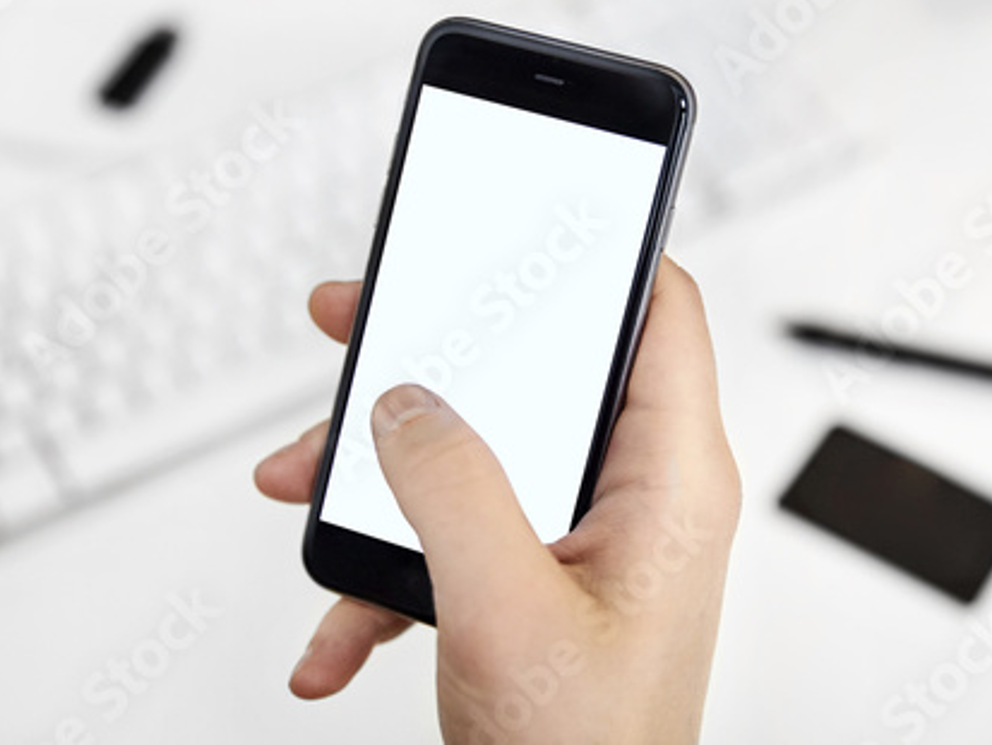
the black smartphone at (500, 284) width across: 6 cm
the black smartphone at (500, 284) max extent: 14 cm
